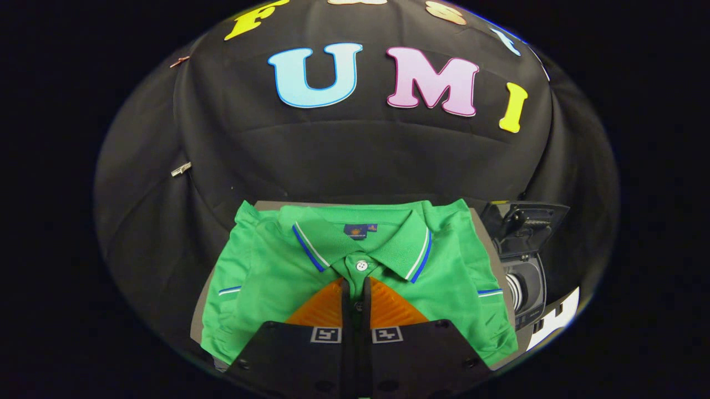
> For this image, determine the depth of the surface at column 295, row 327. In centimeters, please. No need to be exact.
The camera is 6 centimeters from the surface at column 295, row 327.
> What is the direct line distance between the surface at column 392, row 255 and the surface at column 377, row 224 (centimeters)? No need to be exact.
Looks like 6 centimeters.
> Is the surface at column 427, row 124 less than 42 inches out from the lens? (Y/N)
Y
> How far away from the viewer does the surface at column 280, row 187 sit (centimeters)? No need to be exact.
I'd say 75 centimeters.
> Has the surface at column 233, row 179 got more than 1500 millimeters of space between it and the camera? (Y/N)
N
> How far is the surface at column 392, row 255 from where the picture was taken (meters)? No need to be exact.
Looks like 0.16 meters.
